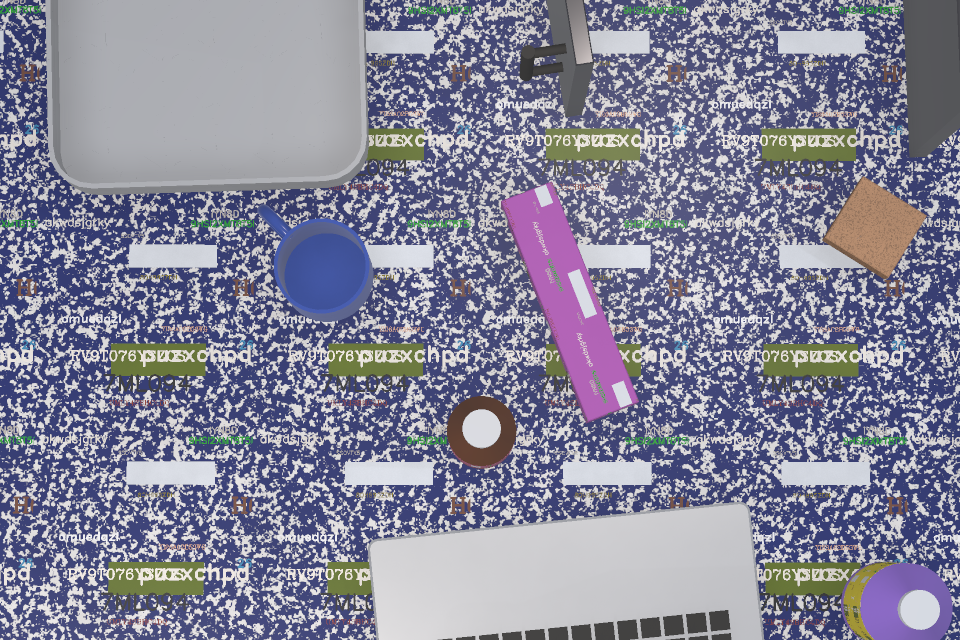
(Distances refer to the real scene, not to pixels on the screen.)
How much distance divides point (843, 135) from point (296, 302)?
0.483 metres

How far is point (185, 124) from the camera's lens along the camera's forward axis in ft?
7.343

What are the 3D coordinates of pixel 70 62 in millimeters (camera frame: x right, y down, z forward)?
(-344, -216, 2243)

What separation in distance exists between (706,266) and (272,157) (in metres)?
0.374

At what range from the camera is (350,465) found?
7.276ft

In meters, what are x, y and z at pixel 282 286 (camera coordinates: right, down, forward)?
(-0.159, -0.027, 2.147)

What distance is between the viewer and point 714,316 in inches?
87.71

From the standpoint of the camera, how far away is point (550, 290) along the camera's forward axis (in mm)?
2191

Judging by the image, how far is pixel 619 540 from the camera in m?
2.201

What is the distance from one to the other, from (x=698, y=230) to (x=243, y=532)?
45.5 cm

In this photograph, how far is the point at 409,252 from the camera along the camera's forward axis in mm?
2232

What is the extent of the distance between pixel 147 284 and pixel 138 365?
0.068m

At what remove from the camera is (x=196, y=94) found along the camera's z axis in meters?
2.240

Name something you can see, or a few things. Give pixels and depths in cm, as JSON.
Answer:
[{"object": "bottle", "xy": [481, 432], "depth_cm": 208.2}]

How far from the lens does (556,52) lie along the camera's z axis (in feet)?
6.816
